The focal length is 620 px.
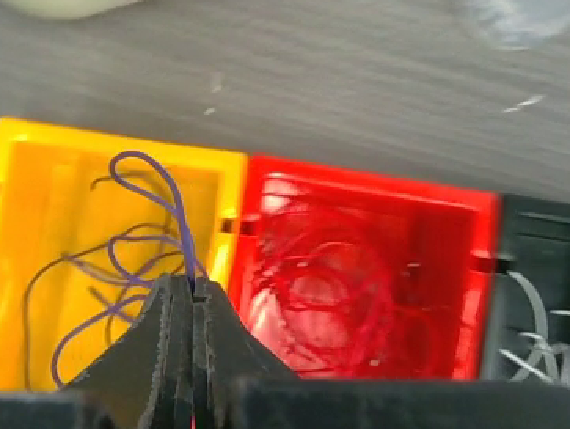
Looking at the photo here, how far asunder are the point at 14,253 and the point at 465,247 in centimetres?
22.2

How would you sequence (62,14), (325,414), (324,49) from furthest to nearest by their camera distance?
1. (324,49)
2. (62,14)
3. (325,414)

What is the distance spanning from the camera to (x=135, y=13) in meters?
0.364

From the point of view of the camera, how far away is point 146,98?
1.184 feet

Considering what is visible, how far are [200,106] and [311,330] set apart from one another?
14.6cm

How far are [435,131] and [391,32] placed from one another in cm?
6.5

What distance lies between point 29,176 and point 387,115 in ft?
0.688

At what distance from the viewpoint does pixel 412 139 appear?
381mm

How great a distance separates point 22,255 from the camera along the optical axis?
1.031 ft

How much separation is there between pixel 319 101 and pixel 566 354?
0.206 meters

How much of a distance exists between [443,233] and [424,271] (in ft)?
0.087

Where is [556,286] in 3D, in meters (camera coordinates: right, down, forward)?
(0.157, 0.042, 0.382)

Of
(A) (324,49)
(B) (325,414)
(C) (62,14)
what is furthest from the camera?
(A) (324,49)

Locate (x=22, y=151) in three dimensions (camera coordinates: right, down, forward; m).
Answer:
(-0.127, -0.031, 0.286)

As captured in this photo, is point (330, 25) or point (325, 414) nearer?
point (325, 414)

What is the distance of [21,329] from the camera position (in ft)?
1.082

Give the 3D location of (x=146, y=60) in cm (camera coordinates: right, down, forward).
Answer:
(-8.3, -9.2, 36.2)

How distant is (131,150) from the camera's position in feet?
0.925

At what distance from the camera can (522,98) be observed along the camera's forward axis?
1.284ft

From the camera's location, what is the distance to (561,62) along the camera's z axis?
1.299 feet

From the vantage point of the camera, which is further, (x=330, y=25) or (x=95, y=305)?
(x=330, y=25)

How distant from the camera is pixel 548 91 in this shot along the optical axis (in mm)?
394

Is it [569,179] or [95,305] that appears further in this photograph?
[569,179]
